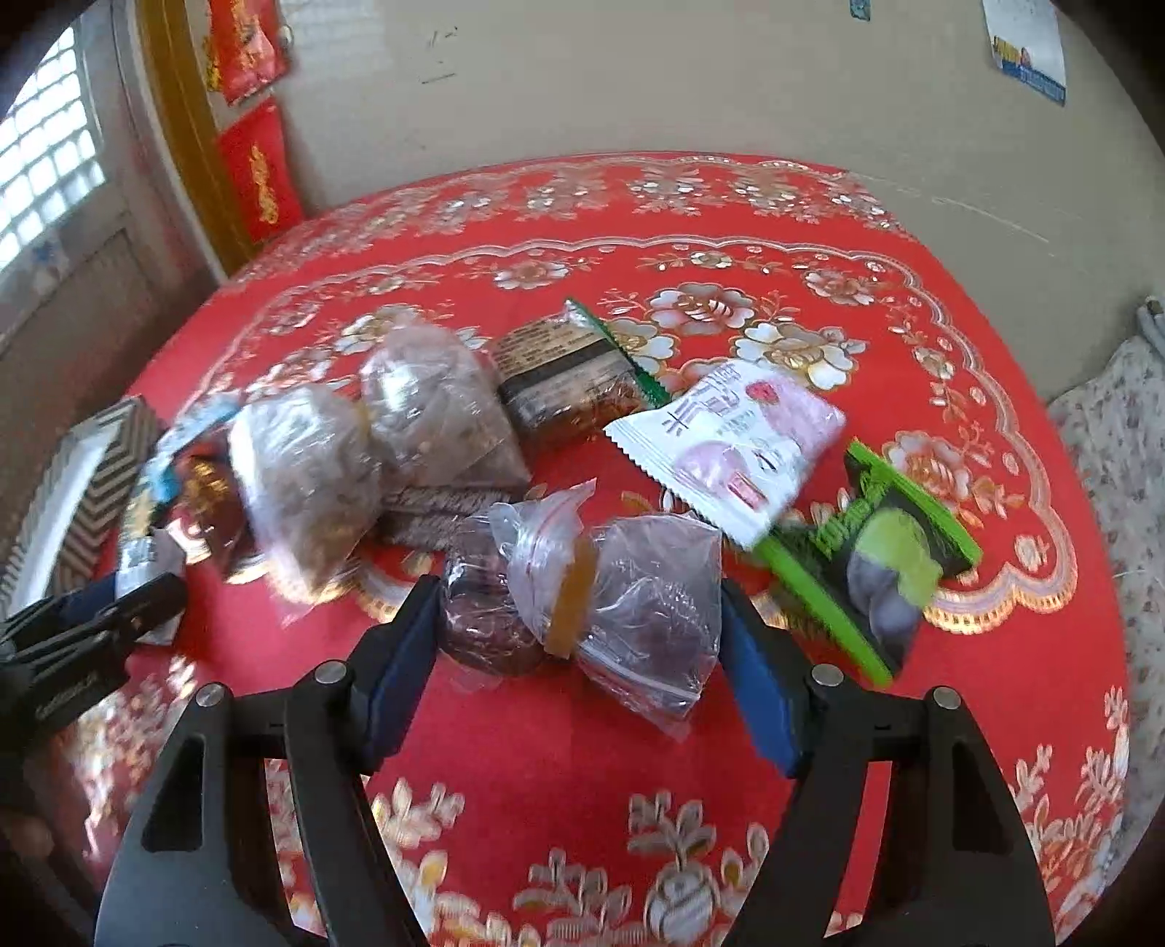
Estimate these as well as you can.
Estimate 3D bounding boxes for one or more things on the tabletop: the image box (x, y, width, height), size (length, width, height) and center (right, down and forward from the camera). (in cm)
green black snack packet: [754, 441, 228, 244], [5.9, 5.7, 3.1], [8.9, 2.6, 11.3] cm

